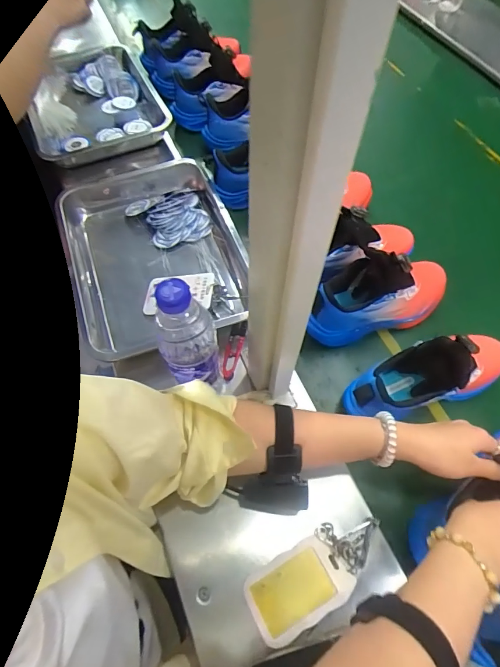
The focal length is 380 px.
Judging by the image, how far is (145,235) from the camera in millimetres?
663

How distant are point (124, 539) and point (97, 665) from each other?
126 millimetres

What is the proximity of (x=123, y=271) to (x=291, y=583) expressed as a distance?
1.657ft

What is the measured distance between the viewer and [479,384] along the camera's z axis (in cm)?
53.4

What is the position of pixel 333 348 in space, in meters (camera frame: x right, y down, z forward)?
(0.128, 0.024, 0.587)

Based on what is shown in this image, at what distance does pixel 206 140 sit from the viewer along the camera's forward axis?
80.9cm

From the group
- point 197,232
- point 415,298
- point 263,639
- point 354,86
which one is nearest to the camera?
point 354,86

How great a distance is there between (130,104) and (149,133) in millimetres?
120

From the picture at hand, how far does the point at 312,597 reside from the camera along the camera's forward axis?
1.340 ft

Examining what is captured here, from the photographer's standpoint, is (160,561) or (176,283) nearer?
(176,283)

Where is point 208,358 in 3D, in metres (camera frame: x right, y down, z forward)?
(-0.044, 0.027, 0.404)

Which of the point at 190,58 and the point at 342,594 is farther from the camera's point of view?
the point at 190,58

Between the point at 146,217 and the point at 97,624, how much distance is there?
58.2 centimetres

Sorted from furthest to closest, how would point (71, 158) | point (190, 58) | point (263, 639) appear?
point (190, 58)
point (71, 158)
point (263, 639)

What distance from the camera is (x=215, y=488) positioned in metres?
0.377

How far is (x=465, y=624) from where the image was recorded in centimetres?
27.9

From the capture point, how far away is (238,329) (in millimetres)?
566

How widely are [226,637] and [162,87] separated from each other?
102.6 centimetres

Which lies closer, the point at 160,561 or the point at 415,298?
the point at 160,561

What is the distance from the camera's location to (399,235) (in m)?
0.619

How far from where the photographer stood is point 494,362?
1.750 ft

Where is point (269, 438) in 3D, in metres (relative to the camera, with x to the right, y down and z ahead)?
(0.020, 0.106, 0.385)

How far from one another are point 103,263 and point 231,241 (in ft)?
0.726
